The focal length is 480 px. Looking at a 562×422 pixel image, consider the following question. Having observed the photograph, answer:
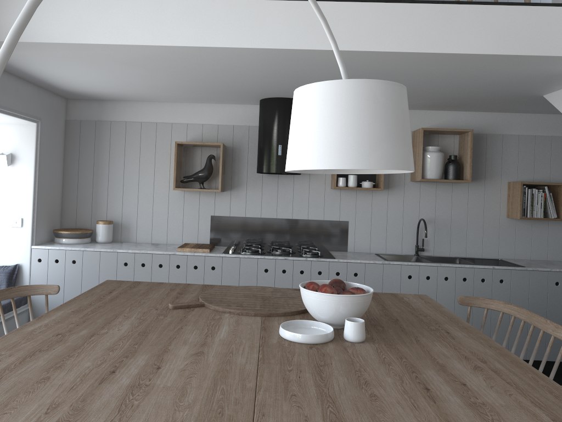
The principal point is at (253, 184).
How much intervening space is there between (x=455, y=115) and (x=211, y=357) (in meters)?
3.92

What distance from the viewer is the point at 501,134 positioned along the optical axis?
4661mm

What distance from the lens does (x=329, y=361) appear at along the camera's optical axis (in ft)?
5.33

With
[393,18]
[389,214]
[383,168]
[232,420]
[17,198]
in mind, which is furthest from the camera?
[389,214]

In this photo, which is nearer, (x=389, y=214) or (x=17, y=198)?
(x=17, y=198)

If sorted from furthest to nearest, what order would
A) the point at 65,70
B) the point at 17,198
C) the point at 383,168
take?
the point at 17,198, the point at 65,70, the point at 383,168

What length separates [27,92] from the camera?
4.07m

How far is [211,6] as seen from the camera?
2.87 meters

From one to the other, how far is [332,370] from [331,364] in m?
0.06

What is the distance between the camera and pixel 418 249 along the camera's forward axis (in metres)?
4.61

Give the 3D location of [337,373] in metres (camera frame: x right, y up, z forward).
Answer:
(0.27, -0.59, 1.52)

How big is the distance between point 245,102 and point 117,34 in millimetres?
1915

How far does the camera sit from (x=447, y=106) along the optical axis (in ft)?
14.7

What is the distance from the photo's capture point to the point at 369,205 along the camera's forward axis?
15.4ft

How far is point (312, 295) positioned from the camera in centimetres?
197

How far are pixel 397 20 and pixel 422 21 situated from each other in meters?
0.15

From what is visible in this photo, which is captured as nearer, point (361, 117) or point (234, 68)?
point (361, 117)

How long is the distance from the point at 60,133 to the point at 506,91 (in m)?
3.97

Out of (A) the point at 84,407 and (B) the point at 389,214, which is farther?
(B) the point at 389,214

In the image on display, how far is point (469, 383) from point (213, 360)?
80 centimetres

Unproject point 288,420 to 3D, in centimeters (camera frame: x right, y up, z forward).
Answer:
(9, -58, 120)

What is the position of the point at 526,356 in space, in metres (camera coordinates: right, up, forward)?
(2.30, -1.44, 4.07)

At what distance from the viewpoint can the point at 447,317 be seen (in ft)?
7.52
